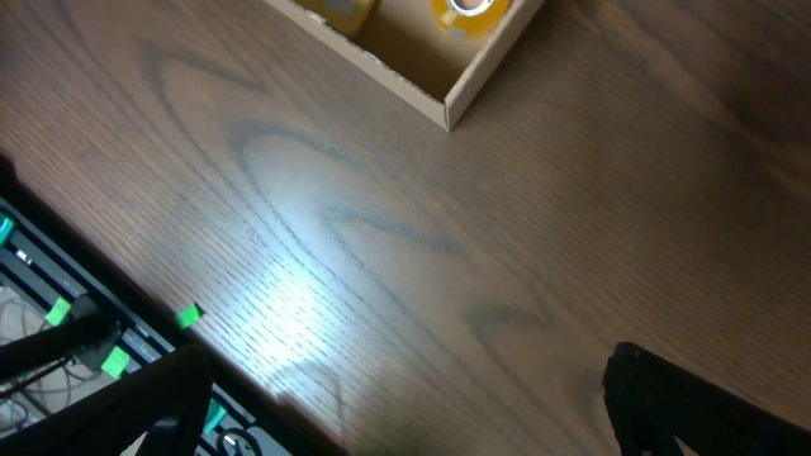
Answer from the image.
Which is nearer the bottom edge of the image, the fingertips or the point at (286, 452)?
The point at (286, 452).
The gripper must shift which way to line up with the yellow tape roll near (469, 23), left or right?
Right.
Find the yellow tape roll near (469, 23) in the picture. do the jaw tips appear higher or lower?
Lower.
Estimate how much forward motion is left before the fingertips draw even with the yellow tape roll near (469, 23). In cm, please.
24.0 cm.
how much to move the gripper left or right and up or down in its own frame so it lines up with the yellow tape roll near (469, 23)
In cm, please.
Right: 4.5 cm, up: 8.1 cm.
